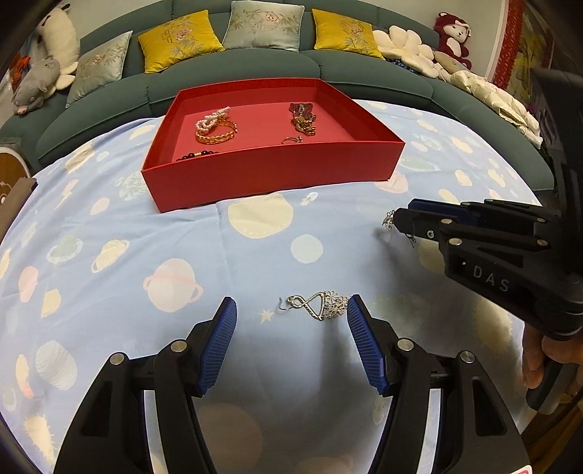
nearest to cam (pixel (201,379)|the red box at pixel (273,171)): pixel (201,379)
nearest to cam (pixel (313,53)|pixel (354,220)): pixel (354,220)
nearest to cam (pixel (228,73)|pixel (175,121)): pixel (175,121)
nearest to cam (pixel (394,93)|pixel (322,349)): pixel (322,349)
